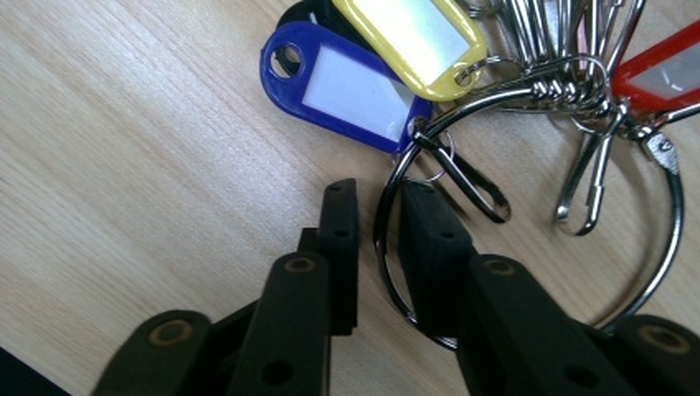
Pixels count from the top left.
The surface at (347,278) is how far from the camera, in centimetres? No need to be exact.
That's 7 centimetres.

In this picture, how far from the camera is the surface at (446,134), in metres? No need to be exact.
0.10 metres.

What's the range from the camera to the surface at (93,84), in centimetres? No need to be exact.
Roughly 10 centimetres.

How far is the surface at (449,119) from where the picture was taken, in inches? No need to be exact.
The depth is 4 inches.

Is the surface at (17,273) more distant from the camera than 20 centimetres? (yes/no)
No

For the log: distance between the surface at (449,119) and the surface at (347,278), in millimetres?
I get 53 millimetres.

